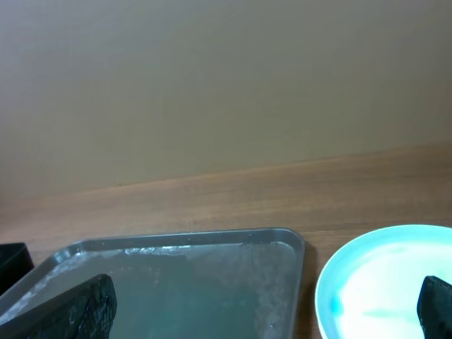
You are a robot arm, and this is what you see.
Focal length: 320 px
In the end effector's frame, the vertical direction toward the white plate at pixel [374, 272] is down.
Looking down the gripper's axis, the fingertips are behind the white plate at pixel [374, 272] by 17.8 cm.
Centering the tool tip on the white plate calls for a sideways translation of 10.8 cm to the right.
